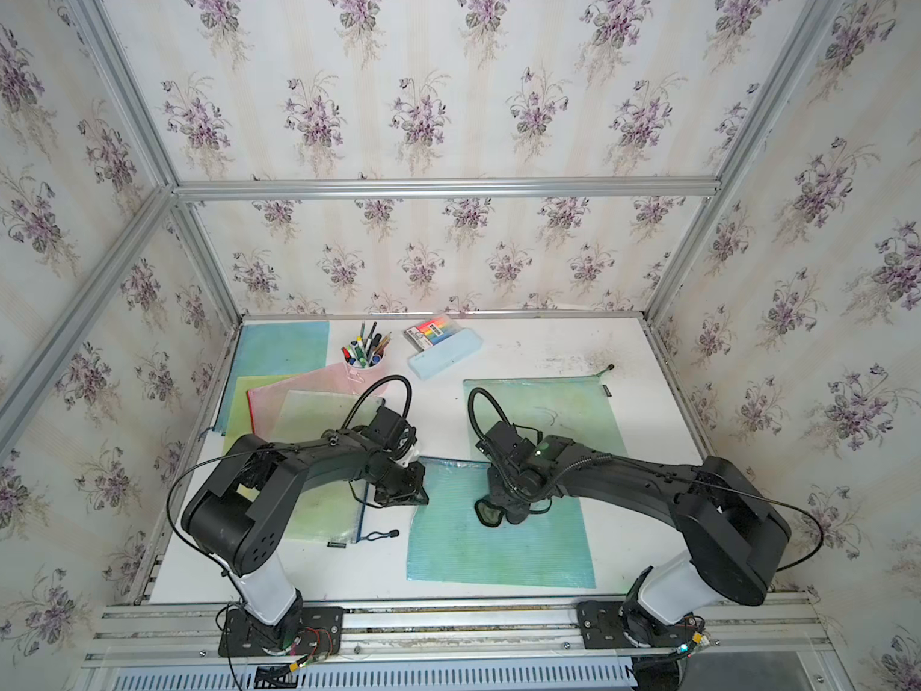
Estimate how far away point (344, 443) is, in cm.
66.2
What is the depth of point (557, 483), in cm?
60.8
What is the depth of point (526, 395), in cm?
106.9
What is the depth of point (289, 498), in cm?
48.4
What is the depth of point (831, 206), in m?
0.749
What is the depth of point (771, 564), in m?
0.447
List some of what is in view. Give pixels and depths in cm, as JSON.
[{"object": "blue mesh document bag", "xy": [261, 350], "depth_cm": 116.0}, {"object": "aluminium mounting rail", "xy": [760, 629], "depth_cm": 76.2}]
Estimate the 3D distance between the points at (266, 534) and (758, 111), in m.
1.115
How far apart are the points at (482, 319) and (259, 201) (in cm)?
64.3
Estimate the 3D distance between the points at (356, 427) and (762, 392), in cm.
82.6
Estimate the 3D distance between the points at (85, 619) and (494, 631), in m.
0.686
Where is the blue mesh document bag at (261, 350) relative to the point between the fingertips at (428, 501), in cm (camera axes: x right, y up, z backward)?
-44.2, 31.2, -26.9
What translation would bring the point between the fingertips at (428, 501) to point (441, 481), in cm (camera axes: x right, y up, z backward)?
2.7, 3.3, -2.5
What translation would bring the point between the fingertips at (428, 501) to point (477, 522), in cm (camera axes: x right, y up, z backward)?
9.7, -3.4, 2.1
